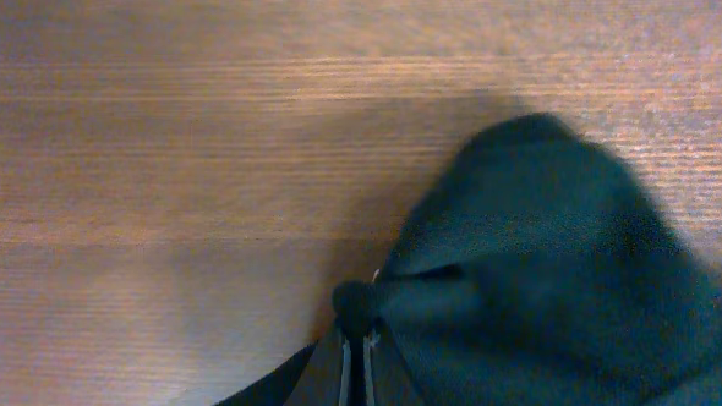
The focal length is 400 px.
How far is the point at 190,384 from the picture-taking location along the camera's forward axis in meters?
0.152

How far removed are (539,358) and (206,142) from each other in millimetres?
155

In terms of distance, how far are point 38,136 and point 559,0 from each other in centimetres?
20.5

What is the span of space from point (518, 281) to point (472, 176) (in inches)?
1.80

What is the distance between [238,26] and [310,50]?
3.0 cm

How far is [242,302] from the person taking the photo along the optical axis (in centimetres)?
15.0

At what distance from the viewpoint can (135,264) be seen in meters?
0.153

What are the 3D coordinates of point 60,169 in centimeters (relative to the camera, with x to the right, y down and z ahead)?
(-11.9, -1.3, 15.6)

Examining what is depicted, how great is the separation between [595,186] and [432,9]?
0.291ft

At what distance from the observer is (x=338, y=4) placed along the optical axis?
0.145 meters

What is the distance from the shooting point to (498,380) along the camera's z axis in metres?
0.158

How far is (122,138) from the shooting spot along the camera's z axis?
6.03 inches

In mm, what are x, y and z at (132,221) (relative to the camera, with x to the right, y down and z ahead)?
(-88, 7, 153)

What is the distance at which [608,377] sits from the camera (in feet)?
0.513

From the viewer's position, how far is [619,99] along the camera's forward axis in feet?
0.450

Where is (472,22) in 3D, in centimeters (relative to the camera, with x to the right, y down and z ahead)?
(4.0, -6.5, 14.1)

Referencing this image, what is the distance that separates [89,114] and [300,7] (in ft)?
0.303

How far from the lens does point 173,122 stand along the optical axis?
5.96 inches
